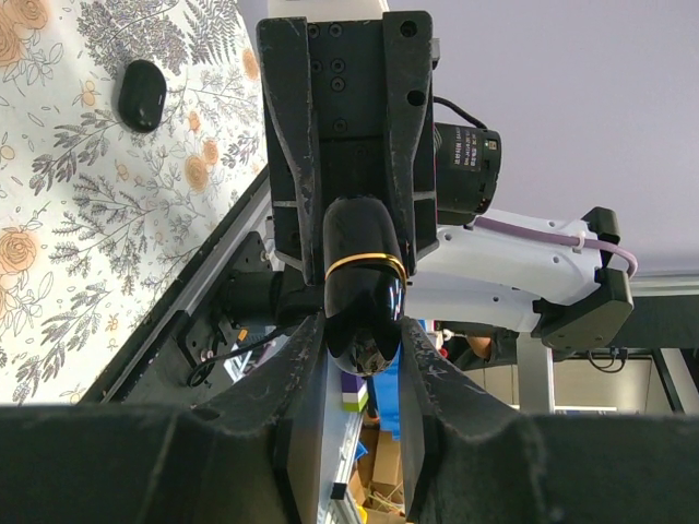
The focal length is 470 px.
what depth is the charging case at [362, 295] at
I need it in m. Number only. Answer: 0.126
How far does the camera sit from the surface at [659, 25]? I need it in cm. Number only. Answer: 56.4
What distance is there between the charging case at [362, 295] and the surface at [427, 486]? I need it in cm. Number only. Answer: 6.1
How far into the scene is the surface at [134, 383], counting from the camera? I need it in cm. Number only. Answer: 40.7
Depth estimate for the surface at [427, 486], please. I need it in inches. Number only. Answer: 2.8
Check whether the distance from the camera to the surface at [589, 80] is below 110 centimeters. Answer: yes
